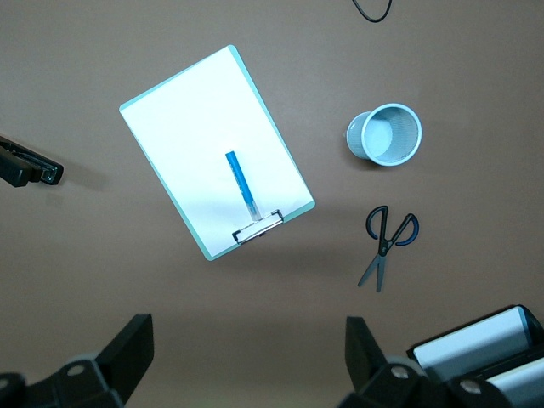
gripper aim correction toward the blue marker located at (236, 170): Left: 4.9 centimetres, up: 7.3 centimetres.
fingertips to the blue marker located at (236, 170) along approach axis: 40.6 centimetres.
